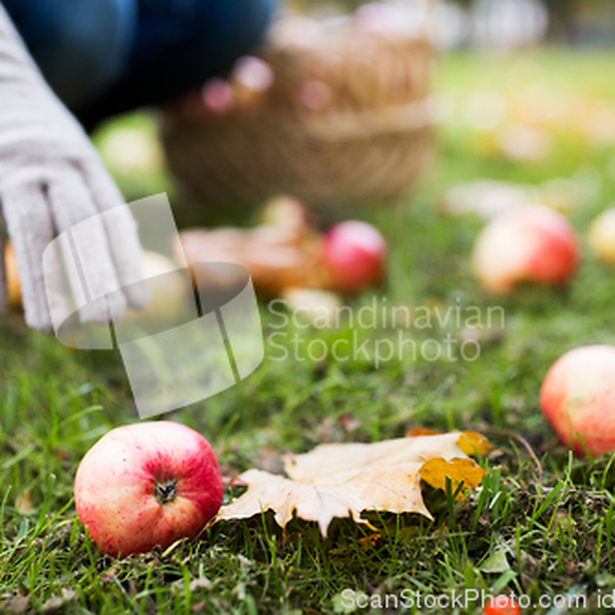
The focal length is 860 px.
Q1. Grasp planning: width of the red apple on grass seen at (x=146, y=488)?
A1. 0.072 m.

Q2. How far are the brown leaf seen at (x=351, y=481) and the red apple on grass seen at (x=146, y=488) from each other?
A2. 0.104 m.

